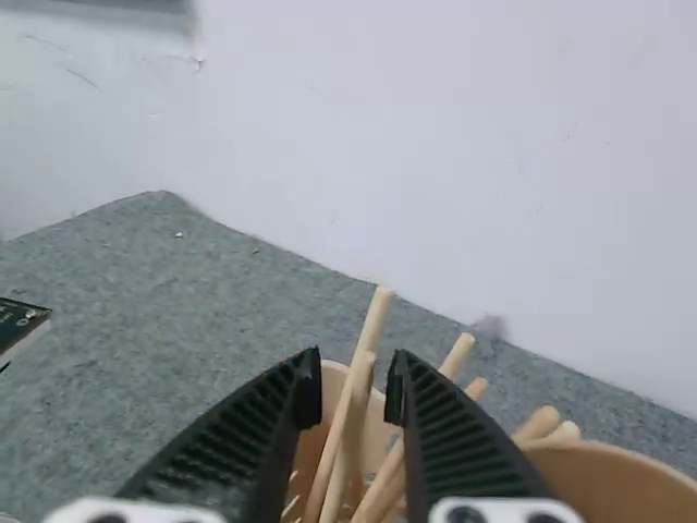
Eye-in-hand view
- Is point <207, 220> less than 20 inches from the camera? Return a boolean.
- False
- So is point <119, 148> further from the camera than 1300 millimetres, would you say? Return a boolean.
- False
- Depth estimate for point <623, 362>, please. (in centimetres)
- 43.9 centimetres
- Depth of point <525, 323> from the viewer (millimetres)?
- 471 millimetres
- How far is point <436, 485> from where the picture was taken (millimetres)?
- 81 millimetres
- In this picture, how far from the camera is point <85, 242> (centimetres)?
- 55.2 centimetres
